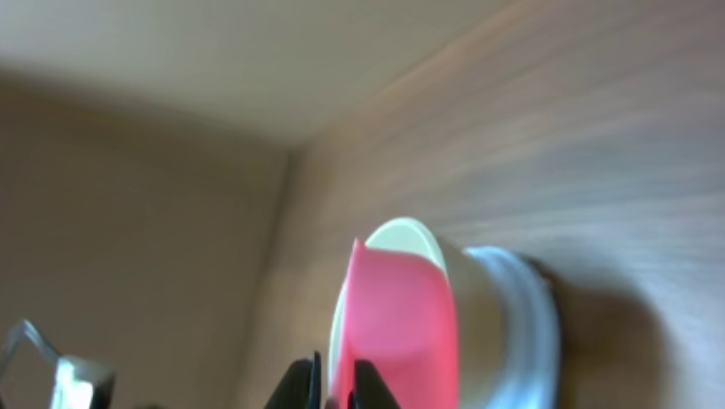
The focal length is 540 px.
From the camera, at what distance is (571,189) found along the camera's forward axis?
1.325 ft

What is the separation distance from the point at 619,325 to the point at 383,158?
1.443 feet

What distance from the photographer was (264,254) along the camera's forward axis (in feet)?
3.76

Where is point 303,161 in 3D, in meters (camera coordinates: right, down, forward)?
(-0.121, -0.088, 1.089)

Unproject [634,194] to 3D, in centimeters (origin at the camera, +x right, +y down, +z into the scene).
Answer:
(17.5, -0.7, 35.3)

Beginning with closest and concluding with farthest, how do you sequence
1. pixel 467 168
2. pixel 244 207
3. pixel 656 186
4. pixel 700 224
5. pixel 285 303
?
pixel 700 224
pixel 656 186
pixel 467 168
pixel 285 303
pixel 244 207

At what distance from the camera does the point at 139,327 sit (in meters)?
1.05

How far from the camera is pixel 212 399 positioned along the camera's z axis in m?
1.08

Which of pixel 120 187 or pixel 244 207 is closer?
pixel 120 187

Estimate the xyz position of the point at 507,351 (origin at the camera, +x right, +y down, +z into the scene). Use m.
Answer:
(0.095, 0.097, 0.361)

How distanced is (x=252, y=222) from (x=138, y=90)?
35.3cm

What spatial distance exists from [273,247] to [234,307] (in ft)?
0.49

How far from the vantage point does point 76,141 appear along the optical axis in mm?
1037

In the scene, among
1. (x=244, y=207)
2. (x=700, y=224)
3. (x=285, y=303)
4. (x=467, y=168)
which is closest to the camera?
(x=700, y=224)

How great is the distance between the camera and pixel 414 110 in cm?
68.1

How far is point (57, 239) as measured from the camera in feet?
3.32

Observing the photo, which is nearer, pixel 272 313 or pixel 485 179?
pixel 485 179

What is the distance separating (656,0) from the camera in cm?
37.6

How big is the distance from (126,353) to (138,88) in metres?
0.52

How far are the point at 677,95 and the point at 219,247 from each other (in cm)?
93.2

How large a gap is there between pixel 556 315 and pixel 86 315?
936 millimetres

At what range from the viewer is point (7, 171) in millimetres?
991

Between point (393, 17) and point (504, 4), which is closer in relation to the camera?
point (504, 4)
